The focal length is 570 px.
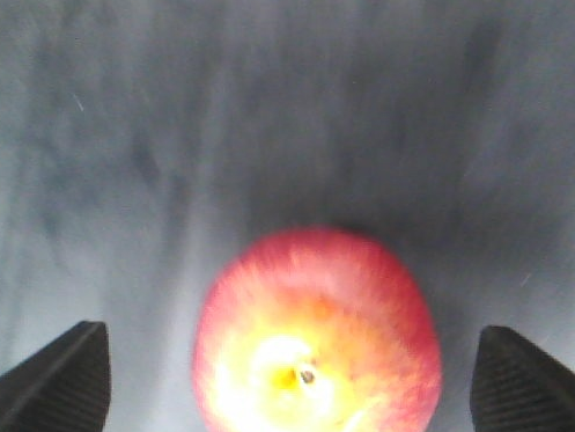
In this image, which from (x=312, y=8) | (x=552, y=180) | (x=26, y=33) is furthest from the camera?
(x=26, y=33)

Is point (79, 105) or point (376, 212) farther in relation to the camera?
point (79, 105)

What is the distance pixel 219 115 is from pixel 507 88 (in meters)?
0.108

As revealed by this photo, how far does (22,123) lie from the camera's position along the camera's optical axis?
0.247 meters

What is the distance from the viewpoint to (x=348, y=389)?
0.141m

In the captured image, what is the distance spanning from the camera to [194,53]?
0.233 metres

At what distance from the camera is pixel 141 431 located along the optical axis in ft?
0.719

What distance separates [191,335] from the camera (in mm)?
219

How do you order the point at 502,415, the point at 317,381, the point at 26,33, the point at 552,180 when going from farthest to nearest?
the point at 26,33 > the point at 552,180 > the point at 317,381 > the point at 502,415

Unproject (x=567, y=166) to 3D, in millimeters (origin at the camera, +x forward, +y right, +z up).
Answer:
(194, 96, 17)

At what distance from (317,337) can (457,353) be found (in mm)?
74

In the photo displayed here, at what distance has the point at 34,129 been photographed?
0.245 metres

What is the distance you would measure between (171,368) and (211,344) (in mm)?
71

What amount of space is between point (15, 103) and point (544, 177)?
21.5 centimetres

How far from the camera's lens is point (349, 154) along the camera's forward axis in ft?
0.698

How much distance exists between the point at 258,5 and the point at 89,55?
75 millimetres

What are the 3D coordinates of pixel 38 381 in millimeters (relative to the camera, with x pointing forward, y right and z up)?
(89, -38, -26)

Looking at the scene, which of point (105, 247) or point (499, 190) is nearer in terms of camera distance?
point (499, 190)

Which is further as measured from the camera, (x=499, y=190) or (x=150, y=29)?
(x=150, y=29)

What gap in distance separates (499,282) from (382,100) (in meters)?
0.078

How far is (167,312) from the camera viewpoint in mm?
222

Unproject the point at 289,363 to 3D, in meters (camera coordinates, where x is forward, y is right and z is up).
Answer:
(0.145, 0.001, -0.037)

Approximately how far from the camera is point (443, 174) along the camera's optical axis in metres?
0.204
